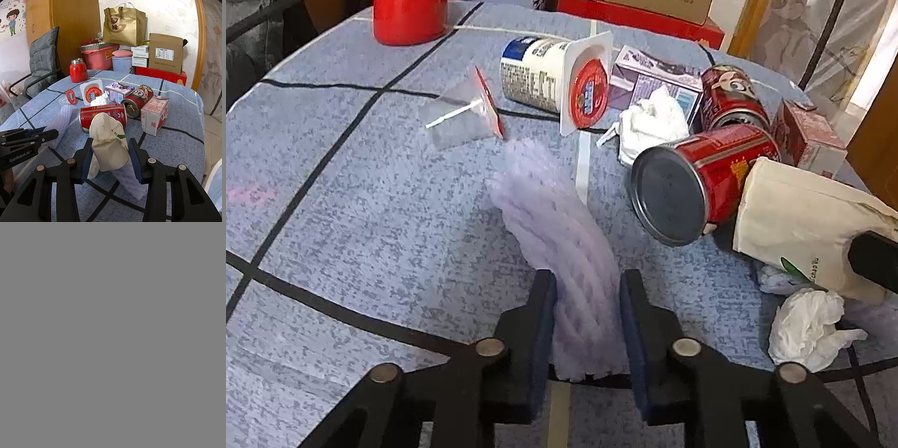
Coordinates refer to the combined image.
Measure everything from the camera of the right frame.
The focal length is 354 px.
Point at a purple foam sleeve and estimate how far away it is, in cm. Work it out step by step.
Position in the image: (560, 222)
Opposite edges: (533, 269), (607, 241)
Span in pixels = √((607 − 533)² + (269 − 241)²) = 79 px
Actual span ≈ 3.1 cm
Distance from the camera = focal length × actual span / span in pixels = 354 × 3.1 / 79 = 13.9 cm
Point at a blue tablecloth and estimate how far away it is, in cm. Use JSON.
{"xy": [336, 245], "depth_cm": 13.2}
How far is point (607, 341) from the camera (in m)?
0.116
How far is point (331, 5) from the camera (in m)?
0.508
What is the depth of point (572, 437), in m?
0.099
